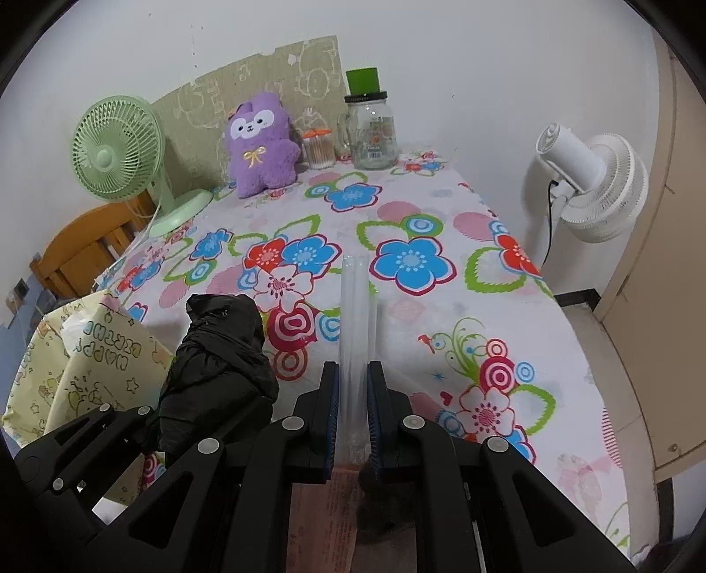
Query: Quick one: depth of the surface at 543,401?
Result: about 0.142 metres
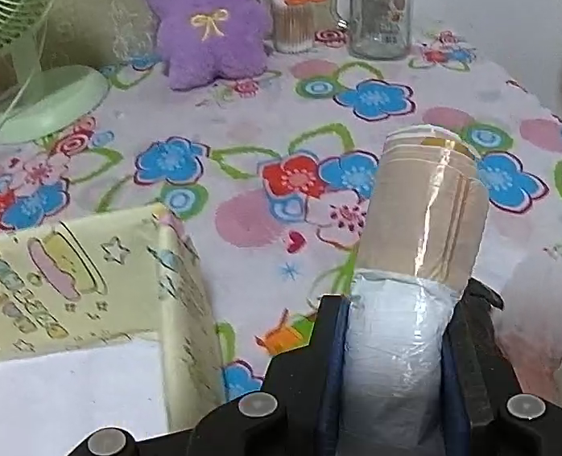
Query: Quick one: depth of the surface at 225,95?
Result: about 0.541 metres
